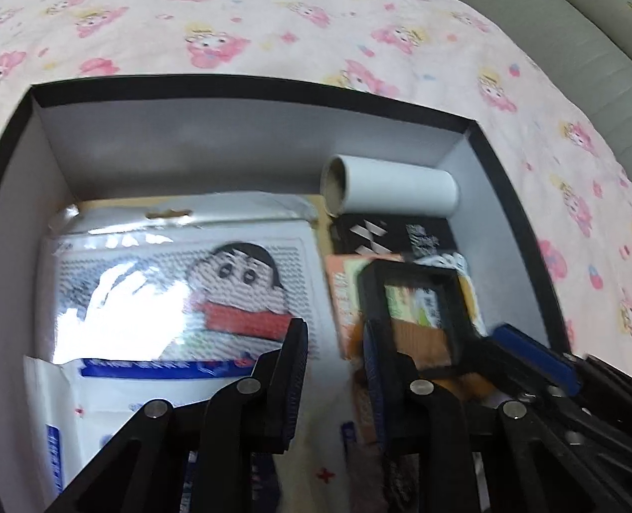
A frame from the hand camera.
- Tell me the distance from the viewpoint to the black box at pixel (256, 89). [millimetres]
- Approx. 141 mm.
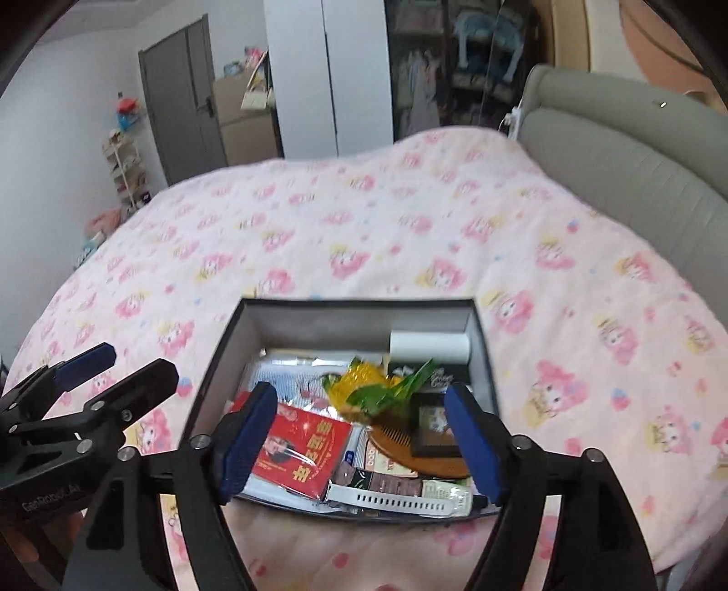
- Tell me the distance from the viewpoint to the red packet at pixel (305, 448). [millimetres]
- Approx. 243 mm.
